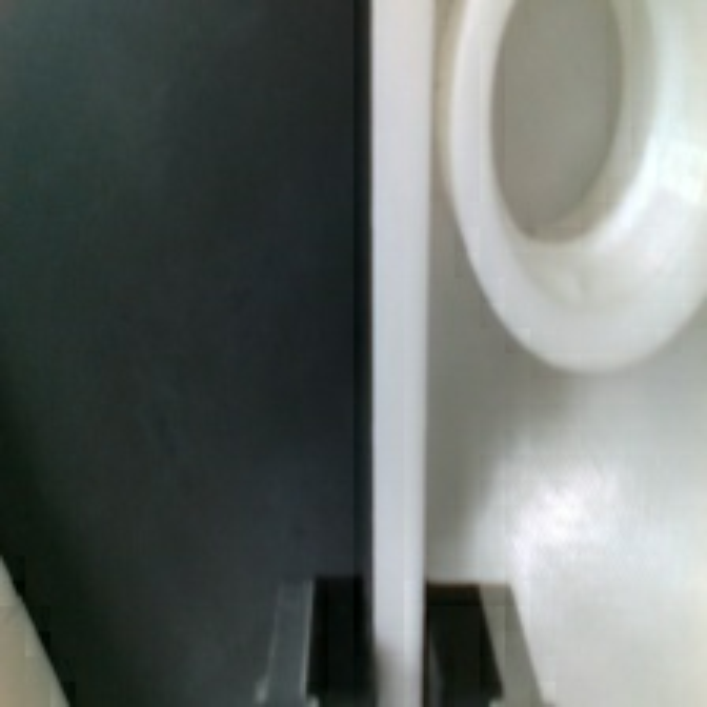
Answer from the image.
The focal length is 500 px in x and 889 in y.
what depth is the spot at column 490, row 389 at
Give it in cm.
8.0
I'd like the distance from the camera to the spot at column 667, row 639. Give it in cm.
8.4
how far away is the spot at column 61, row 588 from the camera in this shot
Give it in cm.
11.5
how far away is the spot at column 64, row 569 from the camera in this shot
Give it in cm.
11.4
